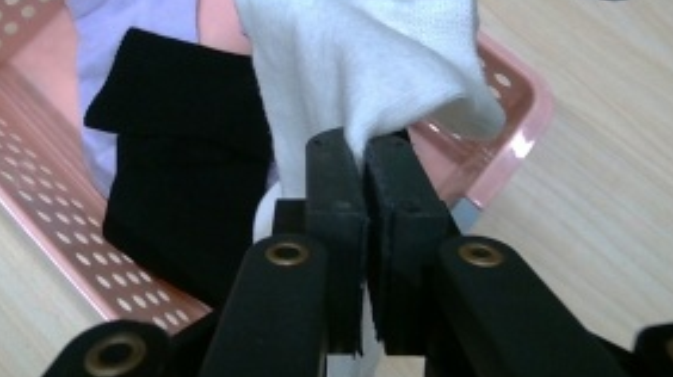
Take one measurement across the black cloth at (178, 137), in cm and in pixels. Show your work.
Physical span ~ 13.9 cm
Opposite edges: (146, 267), (202, 45)
Span in pixels = sqrt((202 - 146)**2 + (267 - 45)**2) = 229 px
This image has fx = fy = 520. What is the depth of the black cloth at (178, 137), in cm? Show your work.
Distance = focal length * physical span / span in pixels = 520 * 13.9 / 229 = 31.6 cm
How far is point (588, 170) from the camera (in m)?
0.305
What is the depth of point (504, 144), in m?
0.230
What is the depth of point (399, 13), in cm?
13.5
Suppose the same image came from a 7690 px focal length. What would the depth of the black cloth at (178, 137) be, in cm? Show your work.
Distance = focal length * physical span / span in pixels = 7690 * 13.9 / 229 = 466.8 cm
